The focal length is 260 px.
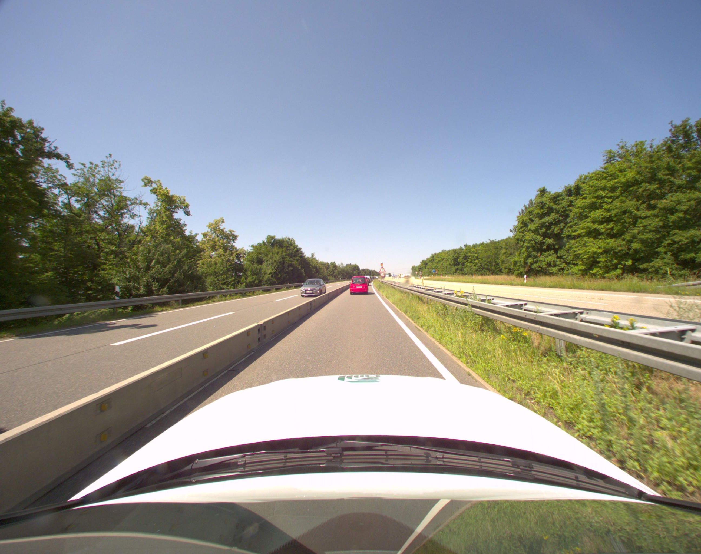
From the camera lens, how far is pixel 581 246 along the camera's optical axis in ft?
70.9

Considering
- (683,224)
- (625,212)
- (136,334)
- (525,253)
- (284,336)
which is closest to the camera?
(284,336)

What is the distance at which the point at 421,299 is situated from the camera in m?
12.4

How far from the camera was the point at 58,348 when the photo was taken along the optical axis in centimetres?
306

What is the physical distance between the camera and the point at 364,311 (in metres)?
11.7

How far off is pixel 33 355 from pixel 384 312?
970 centimetres

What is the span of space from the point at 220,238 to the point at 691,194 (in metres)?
41.5

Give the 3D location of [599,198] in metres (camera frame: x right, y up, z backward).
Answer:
(20.51, 6.39, -22.01)

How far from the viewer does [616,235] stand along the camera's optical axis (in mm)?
21656

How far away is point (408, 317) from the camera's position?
9.50m

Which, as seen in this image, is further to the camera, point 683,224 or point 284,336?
point 683,224

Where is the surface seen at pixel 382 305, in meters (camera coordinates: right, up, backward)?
(1.42, -1.59, -14.08)

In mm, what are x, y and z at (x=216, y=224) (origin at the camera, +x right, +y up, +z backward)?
(-17054, 6140, -32146)

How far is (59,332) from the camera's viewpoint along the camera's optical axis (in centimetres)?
317

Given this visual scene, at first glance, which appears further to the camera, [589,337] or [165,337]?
[165,337]

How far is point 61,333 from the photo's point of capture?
124 inches

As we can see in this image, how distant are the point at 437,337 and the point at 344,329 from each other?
9.19 feet

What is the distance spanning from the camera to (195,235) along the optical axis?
1297 inches

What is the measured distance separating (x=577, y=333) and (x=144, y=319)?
44.5 ft

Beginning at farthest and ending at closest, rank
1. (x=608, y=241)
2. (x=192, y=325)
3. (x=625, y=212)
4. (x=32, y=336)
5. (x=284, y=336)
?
(x=625, y=212)
(x=608, y=241)
(x=192, y=325)
(x=284, y=336)
(x=32, y=336)

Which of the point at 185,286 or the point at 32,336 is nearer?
the point at 32,336

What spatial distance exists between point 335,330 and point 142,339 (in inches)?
198

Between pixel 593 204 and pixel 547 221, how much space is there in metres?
6.69
